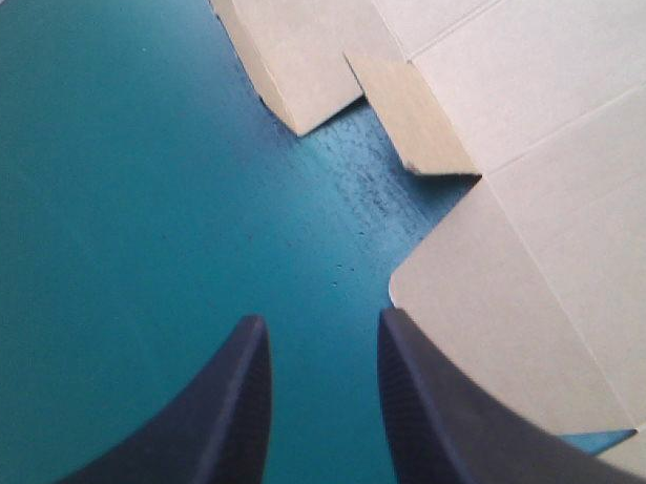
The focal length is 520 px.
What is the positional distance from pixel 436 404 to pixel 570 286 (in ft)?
1.019

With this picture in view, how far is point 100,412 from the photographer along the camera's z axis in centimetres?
42.5

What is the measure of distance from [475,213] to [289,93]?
0.177 meters

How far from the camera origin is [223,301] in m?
0.413

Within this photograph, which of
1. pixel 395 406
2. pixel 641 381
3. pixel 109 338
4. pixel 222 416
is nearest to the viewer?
pixel 222 416

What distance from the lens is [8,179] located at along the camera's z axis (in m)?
0.481

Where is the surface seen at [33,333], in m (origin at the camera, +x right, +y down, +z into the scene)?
(-0.249, 0.078, 0.452)

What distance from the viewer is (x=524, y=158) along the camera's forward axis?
0.370m

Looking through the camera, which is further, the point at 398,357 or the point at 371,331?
the point at 371,331

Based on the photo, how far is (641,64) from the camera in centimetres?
35.7

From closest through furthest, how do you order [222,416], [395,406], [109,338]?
[222,416] < [395,406] < [109,338]

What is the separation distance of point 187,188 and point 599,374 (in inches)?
13.04

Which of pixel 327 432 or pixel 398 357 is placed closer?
pixel 398 357

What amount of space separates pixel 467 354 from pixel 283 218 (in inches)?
6.63

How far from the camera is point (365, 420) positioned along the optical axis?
0.375 m

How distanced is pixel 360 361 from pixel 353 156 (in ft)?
0.507

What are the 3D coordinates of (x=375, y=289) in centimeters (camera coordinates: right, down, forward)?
(3.9, 3.5, 38.5)

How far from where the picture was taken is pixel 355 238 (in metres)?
0.394

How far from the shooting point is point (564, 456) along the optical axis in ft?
0.215

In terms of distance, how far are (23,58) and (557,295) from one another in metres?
0.515

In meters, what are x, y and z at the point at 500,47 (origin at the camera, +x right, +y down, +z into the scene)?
(0.132, -0.145, 0.383)

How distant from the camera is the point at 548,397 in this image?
13.72 inches
